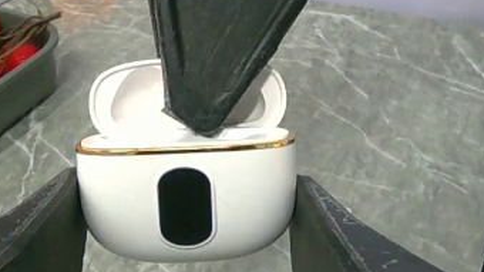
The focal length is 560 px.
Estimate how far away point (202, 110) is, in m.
0.13
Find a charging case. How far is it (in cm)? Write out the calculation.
Pixel: (171, 194)
Edges: (77, 160), (295, 160)
Size in the image = 295 - 77 = 218 px
Real size ≈ 5.1 cm
Depth = focal length · real size / size in the image = 560 · 5.1 / 218 = 13.1 cm
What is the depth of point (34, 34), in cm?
61.1
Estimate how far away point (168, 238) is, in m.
0.13
